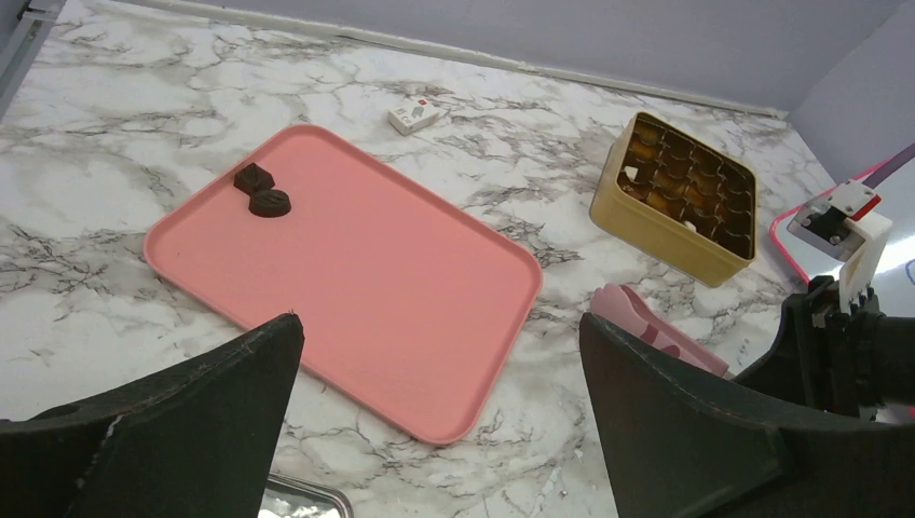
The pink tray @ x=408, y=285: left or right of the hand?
Compared with the jaws, the pink tray @ x=408, y=285 is off to the left.

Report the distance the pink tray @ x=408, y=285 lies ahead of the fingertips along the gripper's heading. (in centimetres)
Along where the gripper points, the separation between its tips and the pink tray @ x=408, y=285 is 18.1 centimeters.

